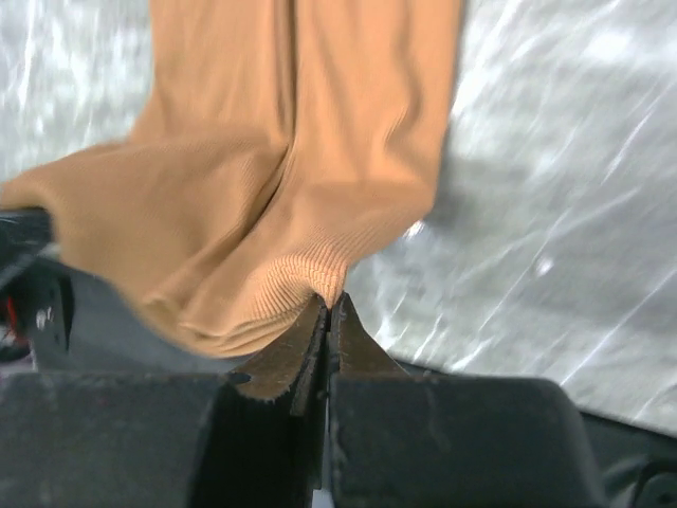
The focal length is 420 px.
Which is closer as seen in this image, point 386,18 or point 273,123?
point 386,18

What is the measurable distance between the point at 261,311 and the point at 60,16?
266 millimetres

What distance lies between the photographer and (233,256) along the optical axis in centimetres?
21.4

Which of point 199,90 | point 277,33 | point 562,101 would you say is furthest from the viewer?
point 199,90

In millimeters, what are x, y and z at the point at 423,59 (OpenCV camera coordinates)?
(37, -92, 199)

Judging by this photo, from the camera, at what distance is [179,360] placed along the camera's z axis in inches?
12.29

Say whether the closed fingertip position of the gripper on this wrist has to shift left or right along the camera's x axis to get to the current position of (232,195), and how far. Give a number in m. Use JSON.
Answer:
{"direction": "left", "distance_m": 0.057}

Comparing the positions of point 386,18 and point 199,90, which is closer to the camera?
point 386,18

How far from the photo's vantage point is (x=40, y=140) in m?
0.309

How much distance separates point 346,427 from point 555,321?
0.213 meters

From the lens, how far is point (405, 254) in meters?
0.233

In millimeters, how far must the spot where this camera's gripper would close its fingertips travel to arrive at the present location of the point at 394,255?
93

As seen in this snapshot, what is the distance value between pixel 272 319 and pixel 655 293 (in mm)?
178

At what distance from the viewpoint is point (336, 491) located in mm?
29

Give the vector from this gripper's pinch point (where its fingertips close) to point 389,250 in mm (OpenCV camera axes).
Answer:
(30, -19, 86)

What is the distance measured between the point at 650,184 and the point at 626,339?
7.6cm

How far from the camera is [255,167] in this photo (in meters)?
0.229

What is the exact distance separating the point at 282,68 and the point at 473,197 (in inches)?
4.77

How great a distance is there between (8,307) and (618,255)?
0.463 metres

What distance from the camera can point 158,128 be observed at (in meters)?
0.262

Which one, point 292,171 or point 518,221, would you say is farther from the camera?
point 292,171

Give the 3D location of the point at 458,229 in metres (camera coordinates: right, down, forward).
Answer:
(0.059, -0.012, 0.218)

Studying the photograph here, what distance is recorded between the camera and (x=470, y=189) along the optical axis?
211mm

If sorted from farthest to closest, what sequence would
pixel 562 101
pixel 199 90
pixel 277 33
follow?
pixel 199 90
pixel 277 33
pixel 562 101

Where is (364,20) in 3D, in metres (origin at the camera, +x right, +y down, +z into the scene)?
(0.009, -0.113, 0.202)

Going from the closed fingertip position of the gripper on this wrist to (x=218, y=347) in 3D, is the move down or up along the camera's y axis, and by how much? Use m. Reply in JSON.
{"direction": "down", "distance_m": 0.023}

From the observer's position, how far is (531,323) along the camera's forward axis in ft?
0.714
